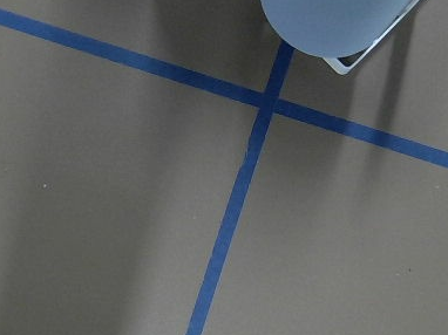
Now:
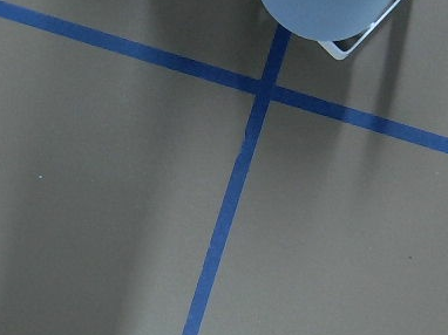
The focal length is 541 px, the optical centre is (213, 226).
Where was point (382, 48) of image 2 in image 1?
[384, 65]
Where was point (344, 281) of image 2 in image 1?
[344, 293]
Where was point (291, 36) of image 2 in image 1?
[295, 52]
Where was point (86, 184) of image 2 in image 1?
[89, 193]
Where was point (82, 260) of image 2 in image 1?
[85, 269]
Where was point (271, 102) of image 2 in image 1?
[274, 115]
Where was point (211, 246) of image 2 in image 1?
[213, 256]
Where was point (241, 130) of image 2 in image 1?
[243, 142]
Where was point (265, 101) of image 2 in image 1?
[268, 114]
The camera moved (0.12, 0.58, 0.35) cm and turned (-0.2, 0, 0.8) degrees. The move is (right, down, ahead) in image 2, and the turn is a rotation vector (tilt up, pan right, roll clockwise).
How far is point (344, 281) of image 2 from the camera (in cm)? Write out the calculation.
Same point in image 1: (344, 293)
Lens distortion: small
Without the rotation = (344, 293) rotated by (0.2, 0, -0.8) degrees = (345, 289)
Parallax in y = 289 − 281 = 8 px, too small to triangulate
Estimated depth ≈ 36.4 cm
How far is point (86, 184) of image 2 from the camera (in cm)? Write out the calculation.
Same point in image 1: (89, 193)
Lens distortion: small
Without the rotation = (89, 193) rotated by (0.2, 0, -0.8) degrees = (89, 193)
Parallax in y = 193 − 184 = 9 px, too small to triangulate
Estimated depth ≈ 35.9 cm
